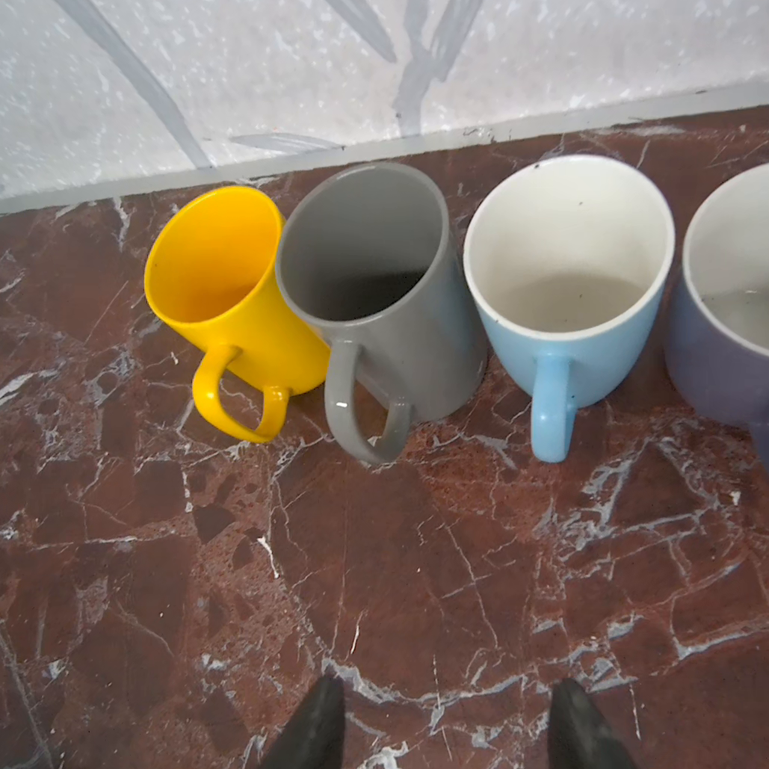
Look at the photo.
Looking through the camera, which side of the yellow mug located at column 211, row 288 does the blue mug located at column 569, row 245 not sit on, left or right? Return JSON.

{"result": "left"}

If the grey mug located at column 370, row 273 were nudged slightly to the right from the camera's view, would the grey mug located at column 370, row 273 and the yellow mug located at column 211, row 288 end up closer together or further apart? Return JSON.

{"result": "further apart"}

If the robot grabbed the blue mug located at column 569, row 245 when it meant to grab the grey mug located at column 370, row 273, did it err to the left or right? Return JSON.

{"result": "right"}

